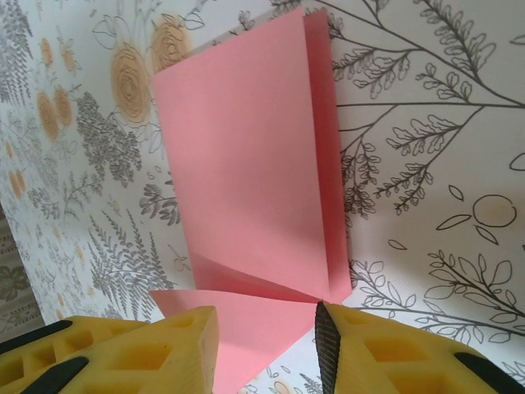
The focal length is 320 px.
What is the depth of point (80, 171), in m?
0.255
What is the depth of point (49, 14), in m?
0.214
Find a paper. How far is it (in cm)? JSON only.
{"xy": [259, 193], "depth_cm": 12.3}
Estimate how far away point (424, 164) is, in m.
0.088
